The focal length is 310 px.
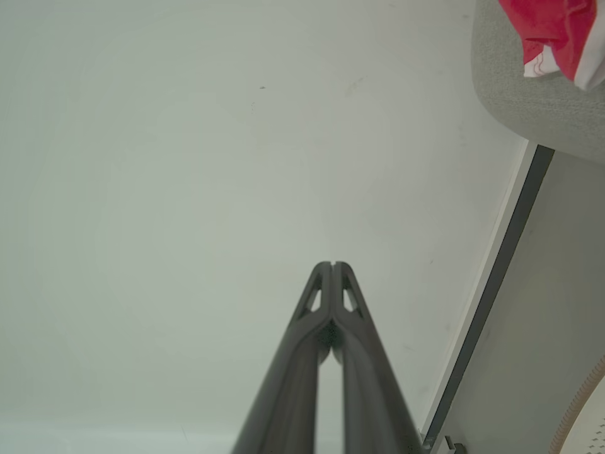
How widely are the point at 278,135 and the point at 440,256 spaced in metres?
0.45

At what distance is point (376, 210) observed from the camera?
2.160 ft

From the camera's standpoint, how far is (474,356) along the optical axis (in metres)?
0.81

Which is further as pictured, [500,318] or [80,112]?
[500,318]

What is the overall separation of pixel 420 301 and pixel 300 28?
0.64m

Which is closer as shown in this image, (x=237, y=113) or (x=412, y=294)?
(x=237, y=113)

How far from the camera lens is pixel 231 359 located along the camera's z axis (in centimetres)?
85.4

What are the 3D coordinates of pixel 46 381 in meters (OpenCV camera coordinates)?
(-0.740, 0.445, 0.909)

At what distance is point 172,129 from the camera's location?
0.61m

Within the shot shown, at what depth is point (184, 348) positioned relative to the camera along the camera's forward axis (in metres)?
0.84

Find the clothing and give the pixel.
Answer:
(558, 31)

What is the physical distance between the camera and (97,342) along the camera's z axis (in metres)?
0.84

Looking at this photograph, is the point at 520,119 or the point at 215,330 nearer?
the point at 520,119

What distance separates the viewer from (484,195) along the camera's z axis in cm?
63.5

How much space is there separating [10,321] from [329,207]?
0.86 meters

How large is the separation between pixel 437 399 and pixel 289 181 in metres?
0.82

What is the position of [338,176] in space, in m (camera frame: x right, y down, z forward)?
(0.075, -0.102, 0.634)

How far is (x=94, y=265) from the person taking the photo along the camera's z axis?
0.74m
